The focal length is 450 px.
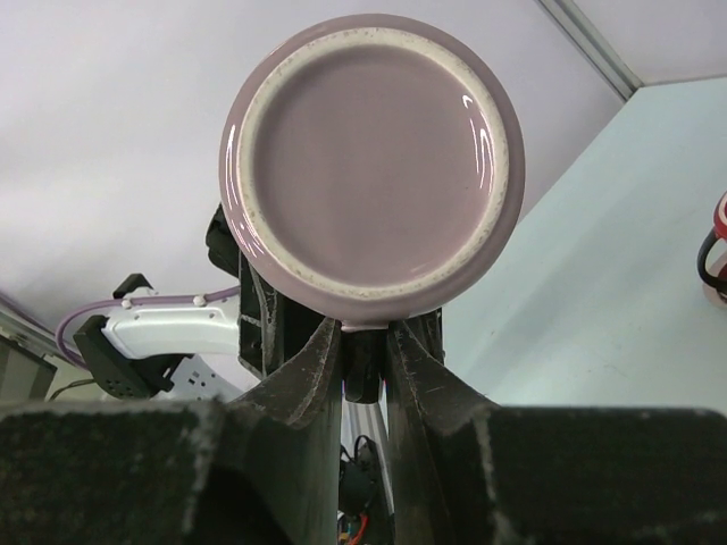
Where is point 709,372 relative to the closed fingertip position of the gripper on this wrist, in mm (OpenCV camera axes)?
(291, 66, 223)

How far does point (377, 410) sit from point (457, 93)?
72.3 cm

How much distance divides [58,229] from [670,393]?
3.017 feet

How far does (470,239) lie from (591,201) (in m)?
0.632

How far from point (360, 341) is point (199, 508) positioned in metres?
0.101

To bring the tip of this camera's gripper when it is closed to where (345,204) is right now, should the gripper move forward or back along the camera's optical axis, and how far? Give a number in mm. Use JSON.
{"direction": "back", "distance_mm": 32}

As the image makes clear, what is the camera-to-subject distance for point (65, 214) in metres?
0.766

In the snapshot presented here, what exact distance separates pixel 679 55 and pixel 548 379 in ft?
1.714

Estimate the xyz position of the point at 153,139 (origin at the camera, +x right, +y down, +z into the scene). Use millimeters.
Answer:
(-361, -230, 741)

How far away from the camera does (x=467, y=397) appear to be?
8.1cm

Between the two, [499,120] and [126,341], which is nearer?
[499,120]

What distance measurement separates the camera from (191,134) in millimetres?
746

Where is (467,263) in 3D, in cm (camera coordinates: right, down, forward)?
(2.6, -0.3, 11.6)

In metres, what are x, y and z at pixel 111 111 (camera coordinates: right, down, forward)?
(-0.420, -0.268, 0.719)

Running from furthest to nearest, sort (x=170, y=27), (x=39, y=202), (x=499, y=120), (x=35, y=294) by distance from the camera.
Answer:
(x=35, y=294) → (x=39, y=202) → (x=170, y=27) → (x=499, y=120)

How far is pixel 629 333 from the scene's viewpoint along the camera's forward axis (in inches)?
18.15

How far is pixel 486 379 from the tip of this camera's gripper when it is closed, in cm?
49.7

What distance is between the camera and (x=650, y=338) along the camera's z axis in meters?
0.439

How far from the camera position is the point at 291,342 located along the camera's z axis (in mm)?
255

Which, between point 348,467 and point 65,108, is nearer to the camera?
point 348,467

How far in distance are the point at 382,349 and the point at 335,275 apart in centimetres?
3.0

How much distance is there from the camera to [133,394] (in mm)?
502

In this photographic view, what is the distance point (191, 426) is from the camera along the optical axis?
33 mm

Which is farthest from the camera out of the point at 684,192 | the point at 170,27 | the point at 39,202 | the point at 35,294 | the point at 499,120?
the point at 35,294

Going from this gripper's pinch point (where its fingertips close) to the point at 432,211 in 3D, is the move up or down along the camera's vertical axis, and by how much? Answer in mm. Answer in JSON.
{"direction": "up", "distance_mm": 34}

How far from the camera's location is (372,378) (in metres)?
0.133

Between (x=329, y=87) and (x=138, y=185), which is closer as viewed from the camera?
(x=329, y=87)
